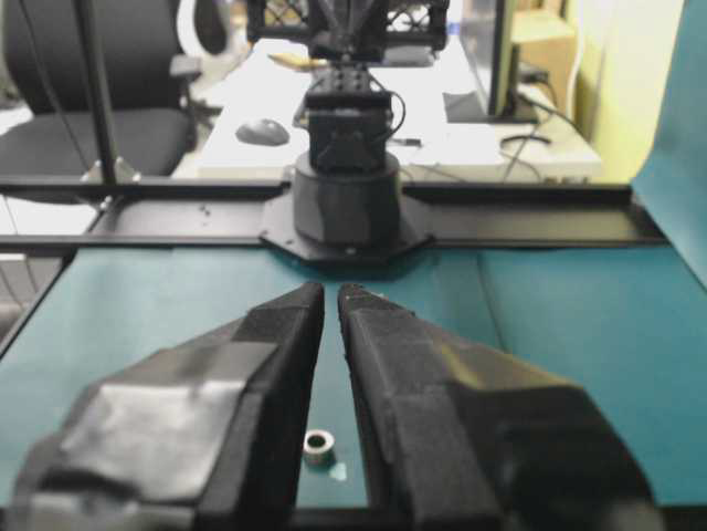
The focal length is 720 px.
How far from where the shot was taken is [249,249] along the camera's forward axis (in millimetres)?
793

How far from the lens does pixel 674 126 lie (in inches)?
32.18

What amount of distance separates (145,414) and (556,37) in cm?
220.6

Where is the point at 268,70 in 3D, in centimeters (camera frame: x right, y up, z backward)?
(-18.8, 48.4, -168.8)

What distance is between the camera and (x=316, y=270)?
76.0 cm

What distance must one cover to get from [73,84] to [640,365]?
76.64 inches

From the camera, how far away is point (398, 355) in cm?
10.4

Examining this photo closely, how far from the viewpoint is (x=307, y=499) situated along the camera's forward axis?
487 millimetres

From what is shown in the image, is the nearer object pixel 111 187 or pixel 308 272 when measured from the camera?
pixel 308 272

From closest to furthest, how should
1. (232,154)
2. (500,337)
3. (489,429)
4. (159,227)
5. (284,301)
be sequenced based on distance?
(489,429), (284,301), (500,337), (159,227), (232,154)

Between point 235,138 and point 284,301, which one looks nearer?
point 284,301

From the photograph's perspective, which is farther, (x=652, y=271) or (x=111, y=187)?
(x=111, y=187)

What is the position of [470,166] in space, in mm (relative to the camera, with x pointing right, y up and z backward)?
(201, 182, -1192)

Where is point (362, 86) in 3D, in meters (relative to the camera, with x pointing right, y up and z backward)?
(0.014, 0.184, -0.697)

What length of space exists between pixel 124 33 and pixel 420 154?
4.133ft

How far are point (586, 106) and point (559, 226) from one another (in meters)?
1.400

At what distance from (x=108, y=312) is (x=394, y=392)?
62.3 centimetres

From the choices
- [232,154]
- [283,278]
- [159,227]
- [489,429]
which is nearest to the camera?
[489,429]

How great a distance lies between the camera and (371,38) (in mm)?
676

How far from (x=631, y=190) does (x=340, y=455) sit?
2.021 feet

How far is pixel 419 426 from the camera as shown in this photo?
84 millimetres

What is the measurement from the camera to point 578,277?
2.549 feet

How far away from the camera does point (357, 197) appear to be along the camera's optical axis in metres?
0.734
